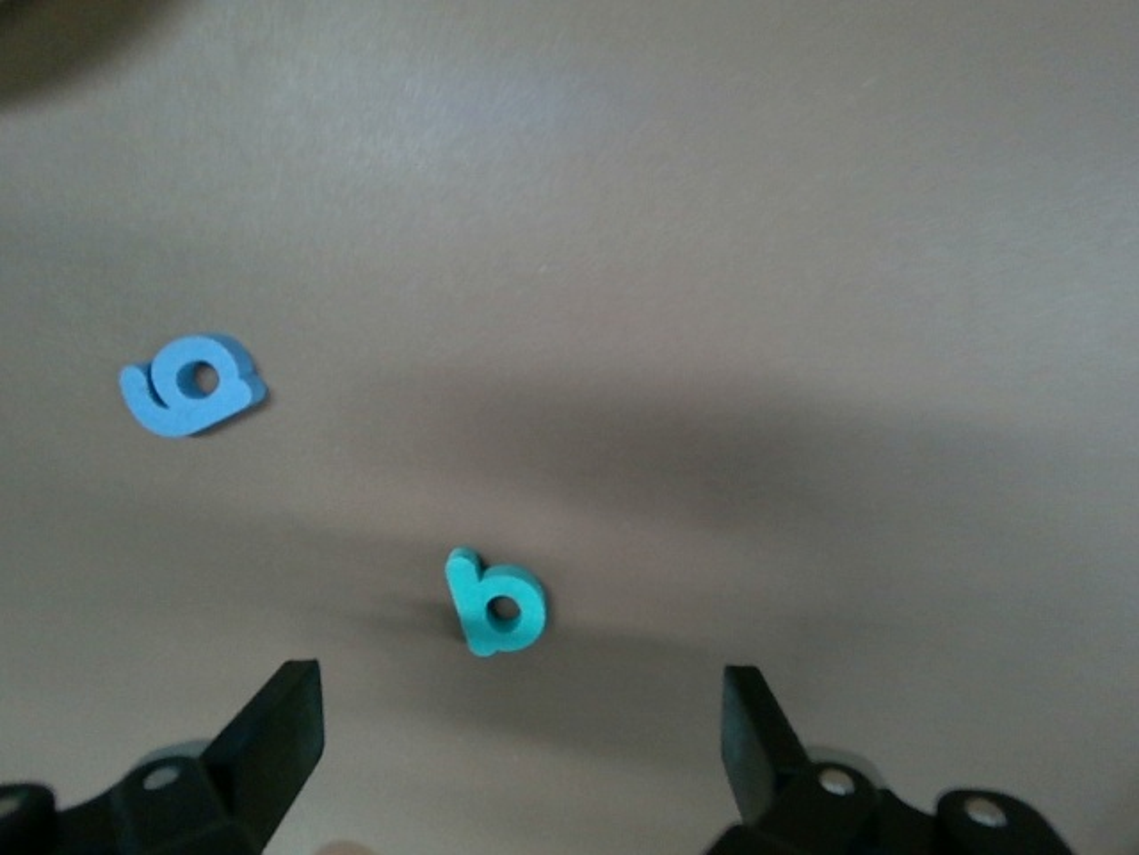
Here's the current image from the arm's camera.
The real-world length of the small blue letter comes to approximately 3 centimeters.
